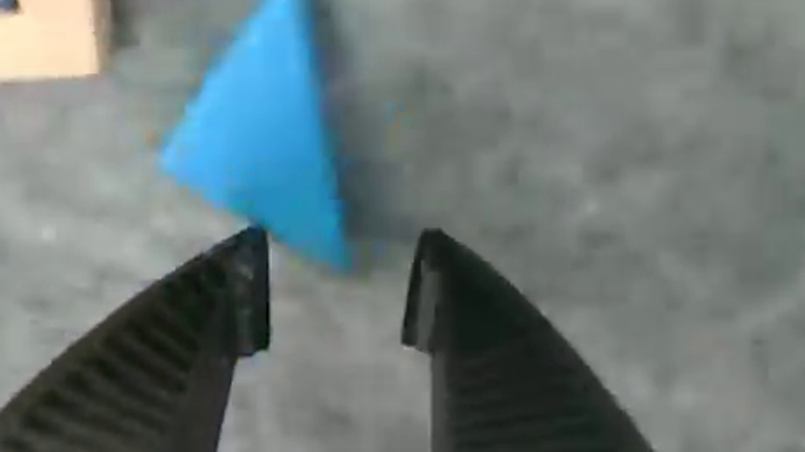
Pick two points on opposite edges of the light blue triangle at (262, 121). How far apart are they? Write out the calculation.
Real size ≈ 2.3 cm
Edges: (169, 131), (326, 115)
Apparent size = √((326 - 169)² + (131 - 115)²) = 158 px
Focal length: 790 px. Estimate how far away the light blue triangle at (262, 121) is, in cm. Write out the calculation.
Depth = focal length × real size / apparent size = 790 × 2.3 / 158 = 11.5 cm
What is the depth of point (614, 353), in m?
0.135
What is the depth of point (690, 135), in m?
0.120
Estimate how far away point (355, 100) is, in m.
0.119
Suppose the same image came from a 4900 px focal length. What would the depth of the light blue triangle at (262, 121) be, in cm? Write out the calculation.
Depth = focal length × real size / apparent size = 4900 × 2.3 / 158 = 71.3 cm
